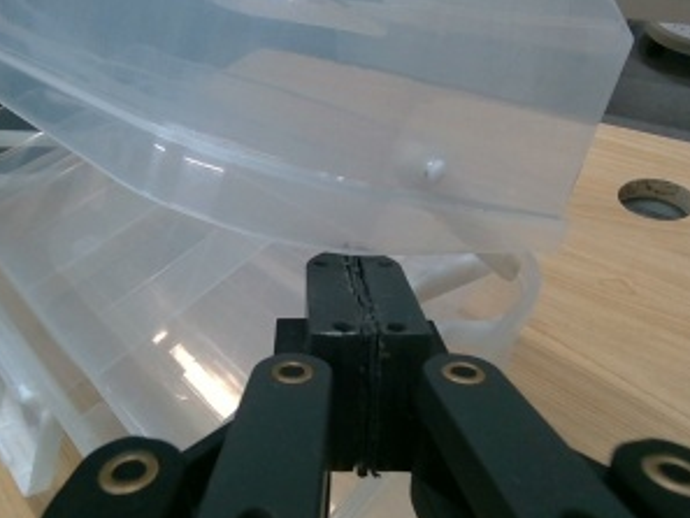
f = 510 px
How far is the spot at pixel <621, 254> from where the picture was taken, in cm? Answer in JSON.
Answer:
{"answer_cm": 35.5}
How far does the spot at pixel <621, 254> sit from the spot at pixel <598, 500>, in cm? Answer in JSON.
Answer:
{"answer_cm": 34.4}
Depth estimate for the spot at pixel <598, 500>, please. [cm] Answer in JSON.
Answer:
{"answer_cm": 5.2}
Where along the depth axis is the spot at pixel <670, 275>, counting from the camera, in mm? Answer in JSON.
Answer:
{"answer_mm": 337}
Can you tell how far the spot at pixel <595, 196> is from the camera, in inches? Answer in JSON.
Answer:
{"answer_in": 15.8}
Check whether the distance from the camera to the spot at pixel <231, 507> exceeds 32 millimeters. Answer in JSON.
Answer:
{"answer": true}
